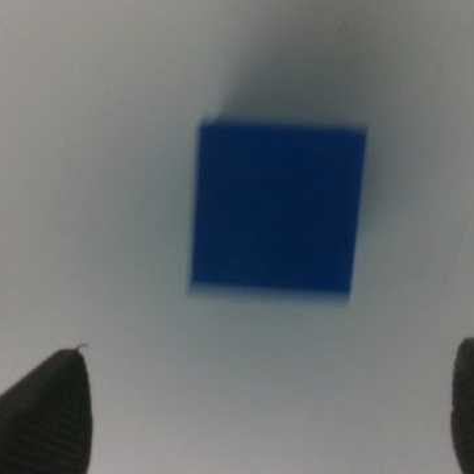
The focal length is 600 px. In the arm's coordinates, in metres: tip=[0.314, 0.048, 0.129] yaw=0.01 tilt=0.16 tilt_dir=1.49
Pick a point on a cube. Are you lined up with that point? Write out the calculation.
Cube: at (278, 210)
Spot straight below the gripper: (261, 302)
Offset right in the image ≈ 0.006 m
Offset up in the image ≈ 0.028 m
Image right, in the arm's axes = (cos(yaw), sin(yaw)) = (cos(0.01), sin(0.01)) = (1.000, 0.010)
Image up, in the arm's axes = (-sin(yaw), cos(yaw)) = (-0.010, 1.000)
Move = offset right × image right + offset up × image up = 0.006 × (1.000, 0.010) + 0.028 × (-0.010, 1.000) = (0.006, 0.028) m
New position = tip + move = (0.314, 0.048) + (0.006, 0.028) = (0.320, 0.076) m
Distance to move = √(0.006² + 0.028²) = 0.029 m
Lined up (within 0.02 m)? 0.029 ≥ 0.02, so no
